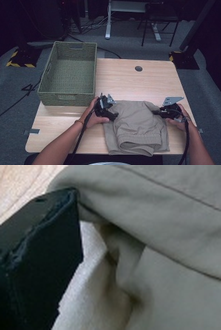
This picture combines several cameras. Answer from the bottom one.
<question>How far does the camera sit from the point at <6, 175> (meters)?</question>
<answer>Close to 0.133 meters.</answer>
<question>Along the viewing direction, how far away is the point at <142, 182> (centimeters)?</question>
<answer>Maybe 9.7 centimeters.</answer>
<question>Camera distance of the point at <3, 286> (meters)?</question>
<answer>Maybe 0.073 meters.</answer>
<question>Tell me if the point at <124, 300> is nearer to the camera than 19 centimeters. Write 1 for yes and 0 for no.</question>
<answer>1</answer>
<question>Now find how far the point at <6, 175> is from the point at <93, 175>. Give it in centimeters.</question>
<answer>About 4.7 centimeters, straight-line.</answer>
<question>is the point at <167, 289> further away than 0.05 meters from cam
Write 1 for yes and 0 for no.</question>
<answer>1</answer>
